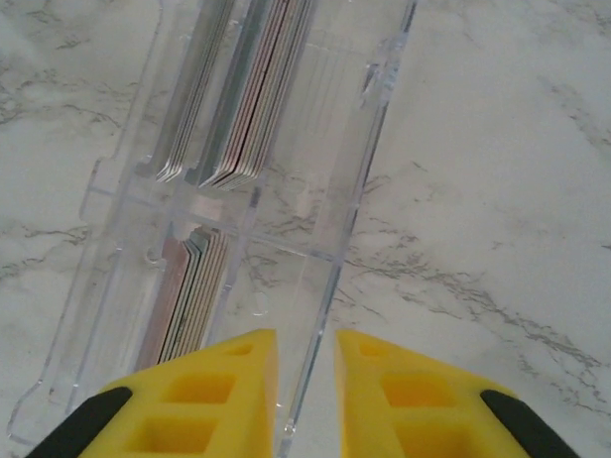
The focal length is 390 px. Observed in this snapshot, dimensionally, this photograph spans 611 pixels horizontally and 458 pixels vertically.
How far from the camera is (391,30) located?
187 mm

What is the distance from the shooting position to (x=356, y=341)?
0.083 meters

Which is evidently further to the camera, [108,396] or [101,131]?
[101,131]

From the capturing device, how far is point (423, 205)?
18.1 cm

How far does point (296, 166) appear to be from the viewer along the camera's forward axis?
184mm

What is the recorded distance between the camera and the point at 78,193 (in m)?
0.186

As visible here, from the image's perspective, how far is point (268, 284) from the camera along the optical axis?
0.180 meters

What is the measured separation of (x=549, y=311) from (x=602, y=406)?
0.155 ft

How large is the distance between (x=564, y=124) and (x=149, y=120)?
0.198m

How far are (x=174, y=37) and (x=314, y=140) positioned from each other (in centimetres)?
8.7

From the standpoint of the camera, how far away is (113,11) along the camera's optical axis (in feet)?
0.629

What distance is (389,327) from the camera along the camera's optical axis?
178 millimetres

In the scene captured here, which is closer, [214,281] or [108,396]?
[108,396]

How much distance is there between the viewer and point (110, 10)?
19.2 cm

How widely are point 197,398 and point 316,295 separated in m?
0.110

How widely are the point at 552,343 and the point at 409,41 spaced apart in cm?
15.6

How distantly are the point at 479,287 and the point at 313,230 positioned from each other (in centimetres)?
8.1

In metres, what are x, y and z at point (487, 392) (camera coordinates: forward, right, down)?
(0.064, 0.030, 0.027)

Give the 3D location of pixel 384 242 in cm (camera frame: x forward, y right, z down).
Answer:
(18.0, 3.6, 0.6)

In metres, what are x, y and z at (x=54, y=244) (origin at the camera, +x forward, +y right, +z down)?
(0.184, -0.121, 0.007)

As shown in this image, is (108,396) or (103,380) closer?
(108,396)
